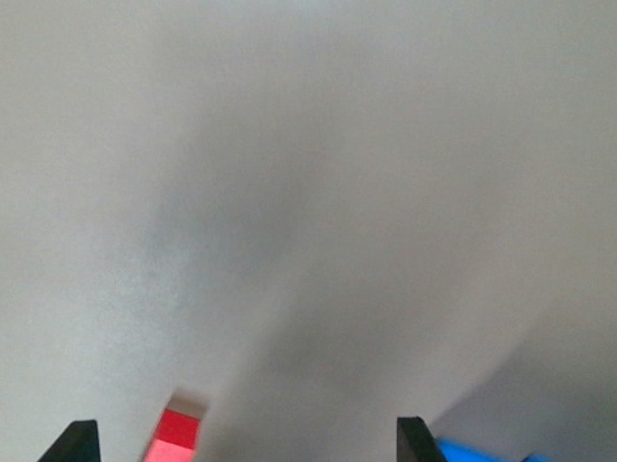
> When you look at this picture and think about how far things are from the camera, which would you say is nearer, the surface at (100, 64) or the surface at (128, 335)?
the surface at (100, 64)
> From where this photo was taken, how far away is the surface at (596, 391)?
about 47.3 cm
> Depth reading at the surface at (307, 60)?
about 33.1 cm
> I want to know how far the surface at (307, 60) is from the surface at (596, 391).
about 39.8 cm
